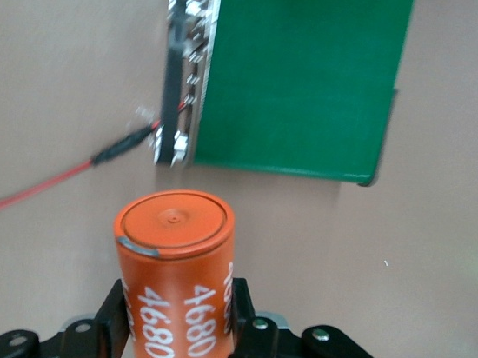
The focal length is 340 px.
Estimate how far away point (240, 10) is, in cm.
22.4
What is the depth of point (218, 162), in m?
0.243
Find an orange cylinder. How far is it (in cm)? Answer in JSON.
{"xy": [174, 235], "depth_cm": 11.6}
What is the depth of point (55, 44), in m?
0.266
